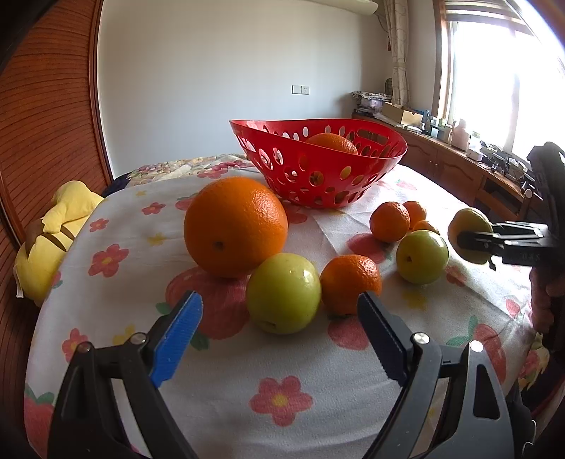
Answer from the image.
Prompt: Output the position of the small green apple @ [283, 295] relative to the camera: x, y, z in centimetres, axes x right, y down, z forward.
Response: (0.1, 3.5, 11.9)

